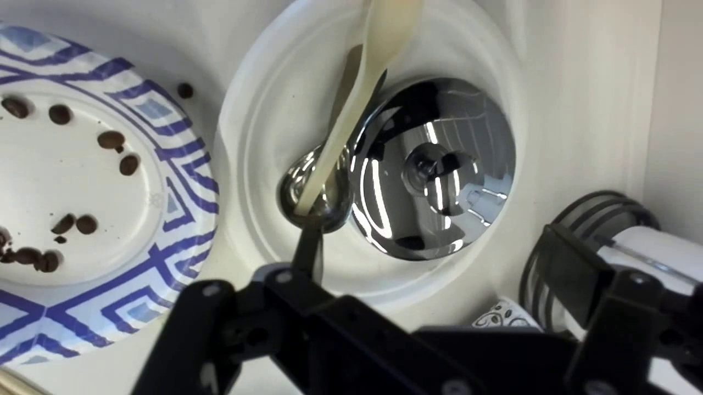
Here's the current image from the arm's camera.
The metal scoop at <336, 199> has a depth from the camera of 0.235 meters.
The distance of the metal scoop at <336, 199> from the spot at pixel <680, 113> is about 0.334 meters.
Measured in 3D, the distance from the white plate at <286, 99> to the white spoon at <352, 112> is 0.038 meters.
